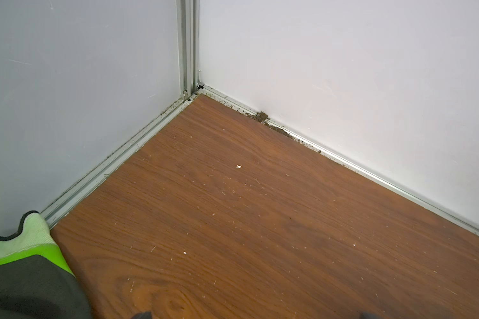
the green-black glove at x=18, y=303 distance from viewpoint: 23 cm
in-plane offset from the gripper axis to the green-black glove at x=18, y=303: left: 25 cm; down: 11 cm
